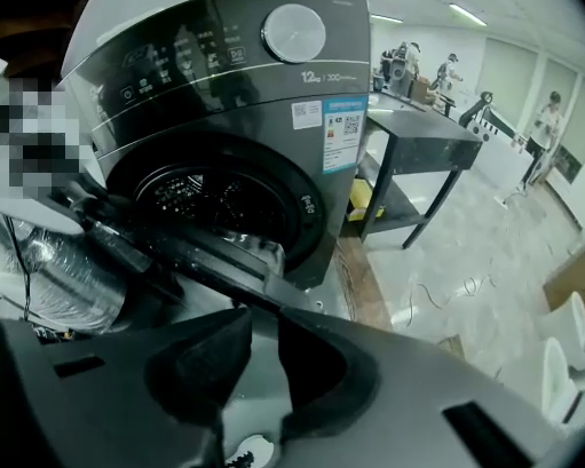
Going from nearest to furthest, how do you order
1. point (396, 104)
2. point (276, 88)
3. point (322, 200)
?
point (276, 88) → point (322, 200) → point (396, 104)

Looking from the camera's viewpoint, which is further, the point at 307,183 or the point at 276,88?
the point at 307,183

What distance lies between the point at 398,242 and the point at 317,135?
4.092 ft

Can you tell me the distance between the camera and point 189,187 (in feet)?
0.831

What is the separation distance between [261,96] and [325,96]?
0.080 m

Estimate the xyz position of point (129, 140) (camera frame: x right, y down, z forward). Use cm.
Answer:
(-21.3, -12.6, 15.0)

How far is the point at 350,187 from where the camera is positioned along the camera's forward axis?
317mm

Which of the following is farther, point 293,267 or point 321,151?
point 293,267

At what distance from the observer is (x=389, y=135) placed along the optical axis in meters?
0.494

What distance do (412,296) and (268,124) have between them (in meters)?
1.226

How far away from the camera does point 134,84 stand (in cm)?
10.3

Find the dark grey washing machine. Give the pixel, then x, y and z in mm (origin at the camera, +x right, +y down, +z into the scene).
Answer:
(244, 82), at (-47, -167, 146)

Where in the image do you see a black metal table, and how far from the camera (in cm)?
(414, 152), 50.1 cm

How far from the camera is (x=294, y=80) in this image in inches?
6.22

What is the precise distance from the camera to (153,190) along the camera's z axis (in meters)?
0.233

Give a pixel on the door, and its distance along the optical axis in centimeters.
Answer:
(294, 204), 32.7 centimeters

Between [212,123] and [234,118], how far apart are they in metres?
0.028

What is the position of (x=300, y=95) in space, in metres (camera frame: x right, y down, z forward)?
(0.015, -0.165, 0.173)

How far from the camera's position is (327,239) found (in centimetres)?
44.6

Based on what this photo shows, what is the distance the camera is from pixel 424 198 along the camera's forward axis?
1480 mm
